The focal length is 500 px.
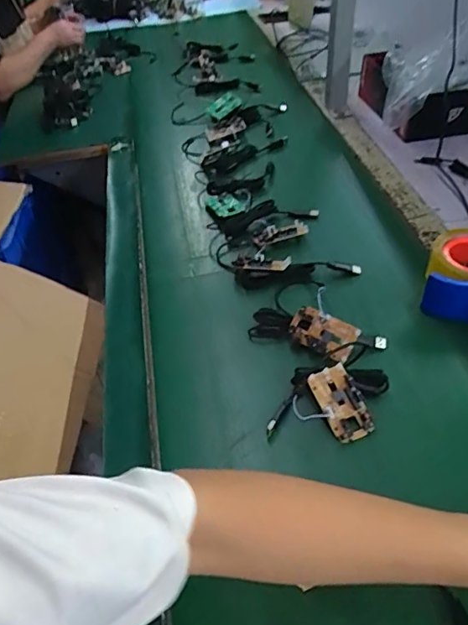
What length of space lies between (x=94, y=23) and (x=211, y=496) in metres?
1.769

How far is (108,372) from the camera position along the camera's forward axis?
642 mm

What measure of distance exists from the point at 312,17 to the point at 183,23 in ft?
1.573

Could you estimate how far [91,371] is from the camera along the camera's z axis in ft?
2.218

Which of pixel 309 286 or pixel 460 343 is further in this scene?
pixel 309 286

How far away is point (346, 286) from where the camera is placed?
0.675 m

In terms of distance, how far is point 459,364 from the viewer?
23.30 inches

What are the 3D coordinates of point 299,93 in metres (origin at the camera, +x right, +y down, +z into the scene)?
(0.158, -0.528, 1.206)

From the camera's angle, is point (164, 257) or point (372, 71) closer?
point (164, 257)

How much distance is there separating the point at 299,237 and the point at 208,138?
15.31 inches

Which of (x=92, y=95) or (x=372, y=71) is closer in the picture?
(x=372, y=71)

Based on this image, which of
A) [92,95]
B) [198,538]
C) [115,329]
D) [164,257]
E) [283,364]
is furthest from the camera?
[92,95]

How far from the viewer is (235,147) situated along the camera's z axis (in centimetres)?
97.5

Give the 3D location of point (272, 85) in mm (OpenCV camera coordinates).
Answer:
(95, -567, 1249)

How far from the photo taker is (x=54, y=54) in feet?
4.826

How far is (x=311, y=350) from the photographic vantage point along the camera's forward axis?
604mm

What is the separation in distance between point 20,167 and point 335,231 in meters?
0.696

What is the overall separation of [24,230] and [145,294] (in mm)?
510

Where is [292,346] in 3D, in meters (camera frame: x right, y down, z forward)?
(0.071, 0.042, 0.616)

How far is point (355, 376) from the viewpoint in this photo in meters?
0.562

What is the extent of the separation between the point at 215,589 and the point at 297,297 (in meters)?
0.367

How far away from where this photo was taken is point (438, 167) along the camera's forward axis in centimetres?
89.9

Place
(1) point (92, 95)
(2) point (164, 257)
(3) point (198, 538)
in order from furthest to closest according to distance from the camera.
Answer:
(1) point (92, 95) → (2) point (164, 257) → (3) point (198, 538)
